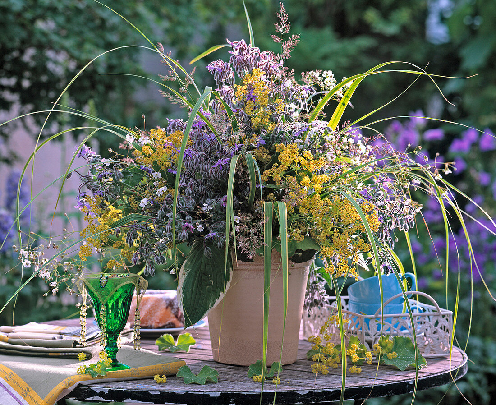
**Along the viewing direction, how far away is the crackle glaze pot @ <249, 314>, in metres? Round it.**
1.31 metres

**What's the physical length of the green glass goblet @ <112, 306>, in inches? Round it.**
6 inches

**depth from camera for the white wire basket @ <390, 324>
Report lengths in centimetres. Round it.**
136 centimetres

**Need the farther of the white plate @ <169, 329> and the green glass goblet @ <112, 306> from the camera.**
The white plate

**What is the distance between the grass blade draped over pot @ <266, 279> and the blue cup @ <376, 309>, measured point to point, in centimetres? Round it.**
41 centimetres

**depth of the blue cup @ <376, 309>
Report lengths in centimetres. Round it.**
144 centimetres

